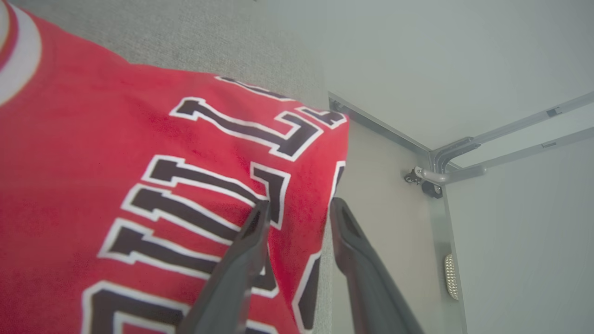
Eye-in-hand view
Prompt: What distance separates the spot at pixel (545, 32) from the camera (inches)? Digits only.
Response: 18.6

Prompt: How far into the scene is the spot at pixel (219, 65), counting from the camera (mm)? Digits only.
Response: 203

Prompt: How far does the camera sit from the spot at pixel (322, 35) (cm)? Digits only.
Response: 54.2

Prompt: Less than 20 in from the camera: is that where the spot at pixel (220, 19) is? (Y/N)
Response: Y

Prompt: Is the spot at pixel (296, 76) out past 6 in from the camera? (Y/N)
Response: Y

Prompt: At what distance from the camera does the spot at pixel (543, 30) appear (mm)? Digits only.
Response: 470

